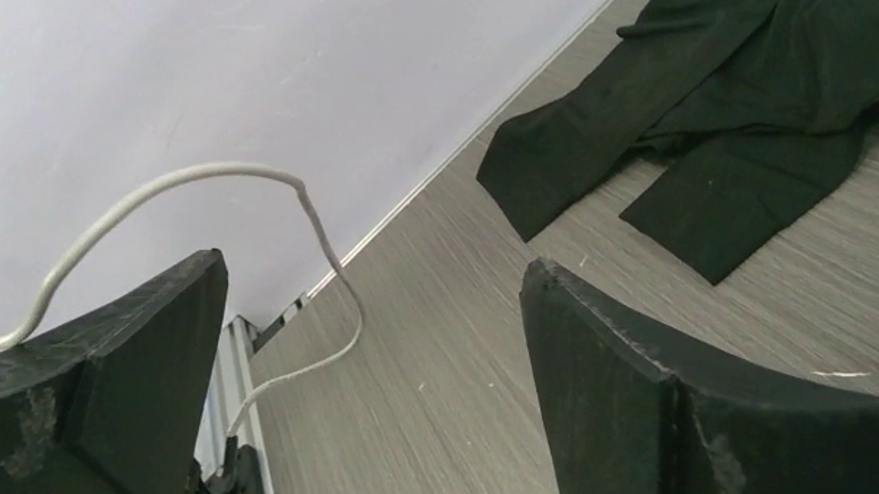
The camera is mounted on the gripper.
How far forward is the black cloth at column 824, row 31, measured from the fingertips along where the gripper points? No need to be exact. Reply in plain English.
25 centimeters ahead.
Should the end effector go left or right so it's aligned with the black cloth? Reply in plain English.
For the black cloth, it's right.
